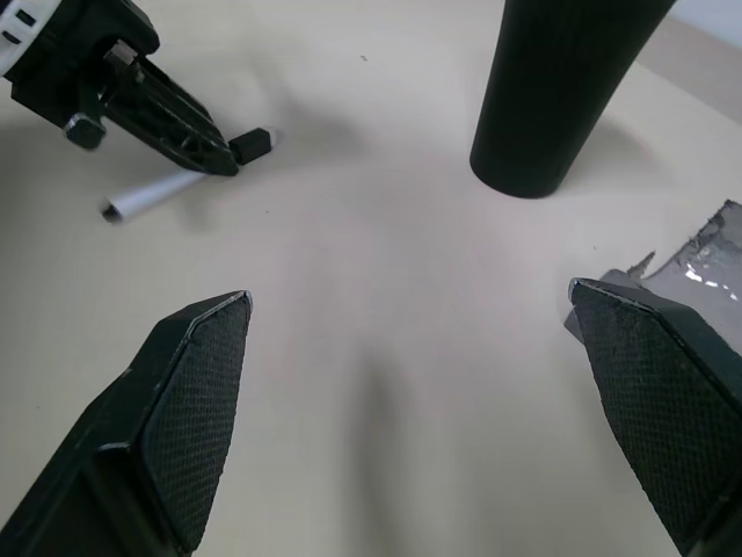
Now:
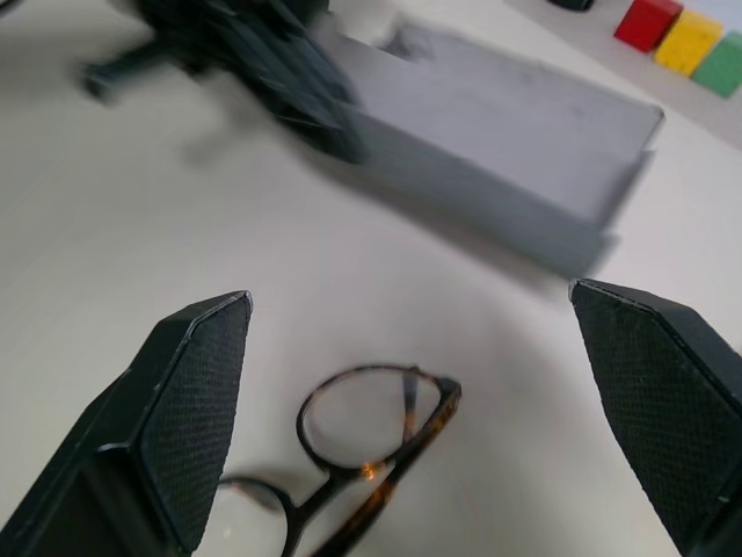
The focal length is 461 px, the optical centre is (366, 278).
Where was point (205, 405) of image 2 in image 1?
on the gripper
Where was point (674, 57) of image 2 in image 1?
out of view
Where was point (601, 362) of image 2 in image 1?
on the gripper
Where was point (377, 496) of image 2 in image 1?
out of view
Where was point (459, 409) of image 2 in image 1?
out of view
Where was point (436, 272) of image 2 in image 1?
hidden
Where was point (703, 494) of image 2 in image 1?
on the gripper
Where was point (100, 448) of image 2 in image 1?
on the gripper
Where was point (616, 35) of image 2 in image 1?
out of view
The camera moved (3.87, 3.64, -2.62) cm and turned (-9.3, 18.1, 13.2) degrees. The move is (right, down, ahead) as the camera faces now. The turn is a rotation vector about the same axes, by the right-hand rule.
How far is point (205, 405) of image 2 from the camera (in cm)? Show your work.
Match in image 1: it moves with the camera, so can't triangulate
Depth by eye ≈ 7.4 cm
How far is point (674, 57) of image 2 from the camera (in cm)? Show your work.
Match in image 1: out of view, so can't triangulate
Depth by eye ≈ 44.6 cm
